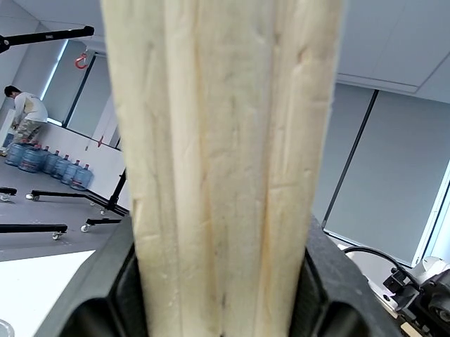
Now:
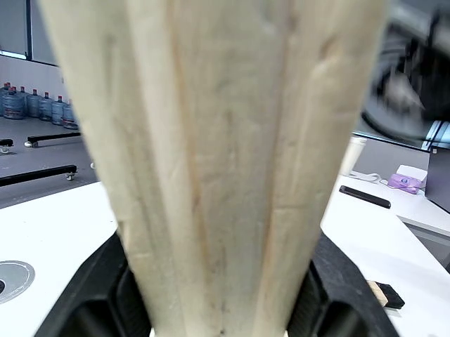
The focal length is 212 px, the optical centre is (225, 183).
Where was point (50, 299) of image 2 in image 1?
out of view
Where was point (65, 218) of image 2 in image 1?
[54, 285]
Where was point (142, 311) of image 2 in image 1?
on the gripper
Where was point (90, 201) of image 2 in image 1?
hidden
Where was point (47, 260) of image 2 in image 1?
[29, 325]
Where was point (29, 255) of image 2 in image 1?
[14, 316]
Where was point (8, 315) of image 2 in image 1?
out of view
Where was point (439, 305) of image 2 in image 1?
out of view
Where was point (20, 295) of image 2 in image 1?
out of view
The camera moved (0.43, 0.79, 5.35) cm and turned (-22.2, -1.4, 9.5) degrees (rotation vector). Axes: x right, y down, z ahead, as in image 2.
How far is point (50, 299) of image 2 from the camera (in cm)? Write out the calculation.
Same point in image 1: out of view, so can't triangulate
Depth by eye ≈ 20.4 cm
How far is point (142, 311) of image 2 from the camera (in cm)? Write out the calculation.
Same point in image 1: it moves with the camera, so can't triangulate
Depth by eye ≈ 5.9 cm
